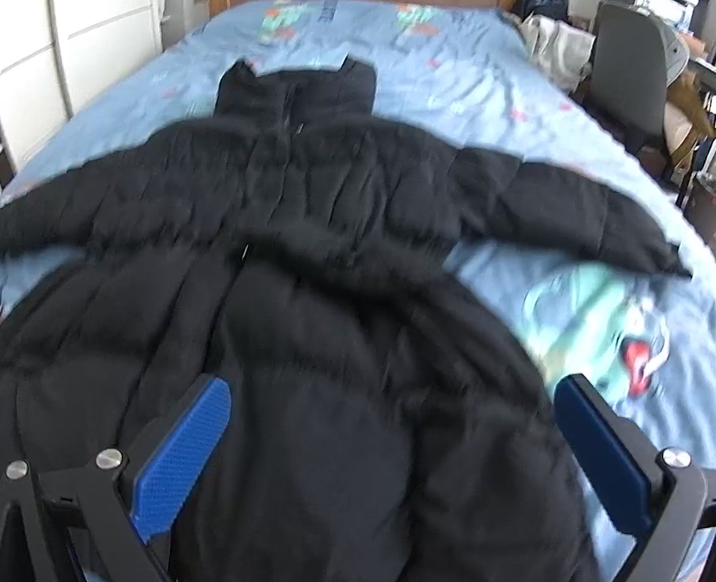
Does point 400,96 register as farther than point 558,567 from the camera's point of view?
Yes

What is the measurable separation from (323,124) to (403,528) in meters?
0.538

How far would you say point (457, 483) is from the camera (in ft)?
0.731

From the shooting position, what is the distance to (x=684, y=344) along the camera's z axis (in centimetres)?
33.6

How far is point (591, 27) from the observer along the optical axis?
1418mm

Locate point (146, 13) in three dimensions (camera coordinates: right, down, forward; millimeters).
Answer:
(-1074, -1302, 1304)

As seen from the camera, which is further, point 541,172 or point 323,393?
point 541,172

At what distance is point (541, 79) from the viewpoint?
1.054m

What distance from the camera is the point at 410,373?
28.5 cm

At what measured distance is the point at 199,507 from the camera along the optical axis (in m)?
0.201

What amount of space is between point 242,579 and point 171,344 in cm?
17.6

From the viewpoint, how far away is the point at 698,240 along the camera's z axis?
0.475 m

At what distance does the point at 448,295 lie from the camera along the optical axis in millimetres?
327

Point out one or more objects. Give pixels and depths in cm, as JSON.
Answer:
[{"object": "blue patterned bedspread", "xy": [460, 78], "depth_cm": 90.3}, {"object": "waste bin", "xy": [712, 209], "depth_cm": 111.8}, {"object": "grey chair", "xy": [630, 71], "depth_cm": 97.8}, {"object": "large black puffer jacket", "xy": [298, 280], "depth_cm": 32.0}]

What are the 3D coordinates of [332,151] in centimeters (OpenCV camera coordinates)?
(-3.8, -19.8, 52.5)

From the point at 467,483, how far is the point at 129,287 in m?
0.319

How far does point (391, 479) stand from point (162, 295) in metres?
0.238

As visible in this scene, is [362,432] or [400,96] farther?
[400,96]
